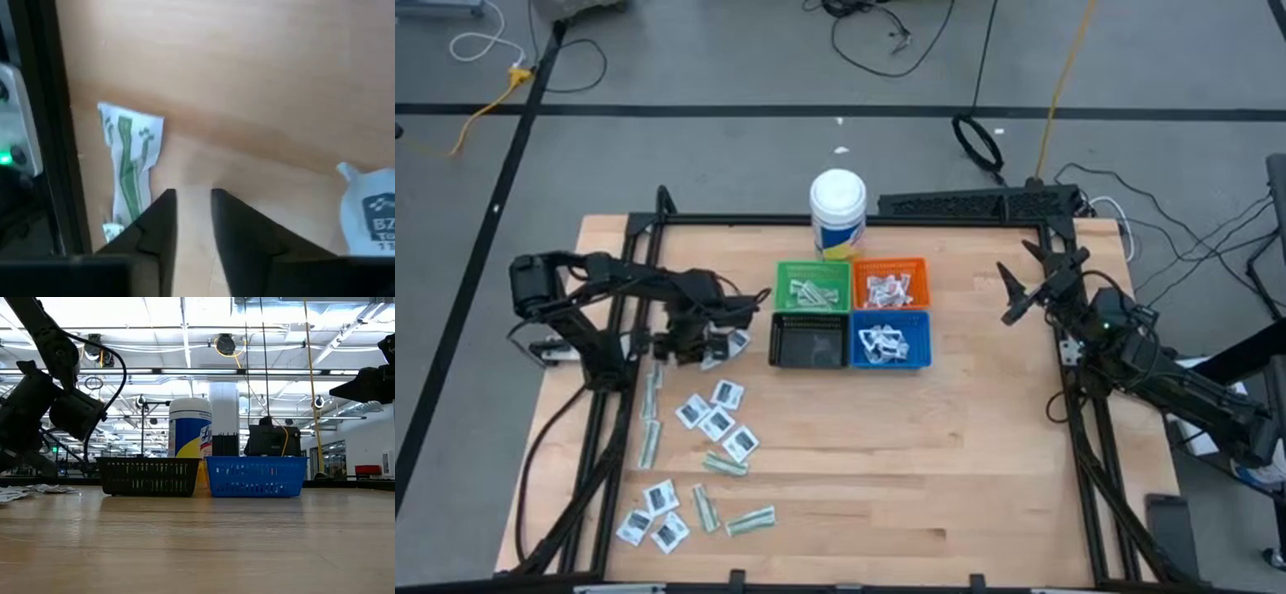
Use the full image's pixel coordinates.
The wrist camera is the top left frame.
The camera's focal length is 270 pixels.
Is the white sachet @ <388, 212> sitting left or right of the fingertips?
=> Right, that's it.
